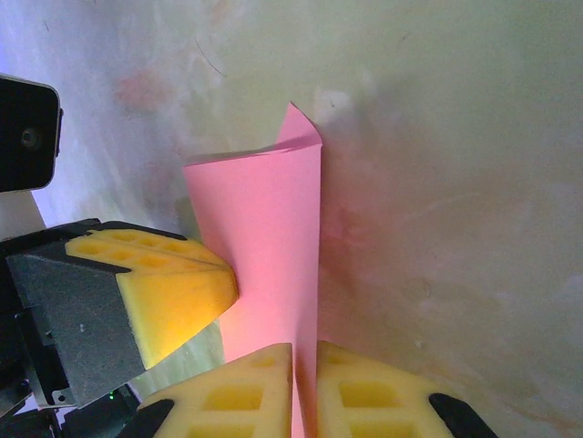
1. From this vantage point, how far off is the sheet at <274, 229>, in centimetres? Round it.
Looks like 11 centimetres.
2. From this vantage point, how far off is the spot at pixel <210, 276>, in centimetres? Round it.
Looks like 13 centimetres.
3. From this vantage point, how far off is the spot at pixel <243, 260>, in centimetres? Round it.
Looks like 13 centimetres.
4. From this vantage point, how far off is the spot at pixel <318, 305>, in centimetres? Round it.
Looks like 11 centimetres.
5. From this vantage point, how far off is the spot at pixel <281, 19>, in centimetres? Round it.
Looks like 9 centimetres.
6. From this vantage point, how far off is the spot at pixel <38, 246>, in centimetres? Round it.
Looks like 14 centimetres.
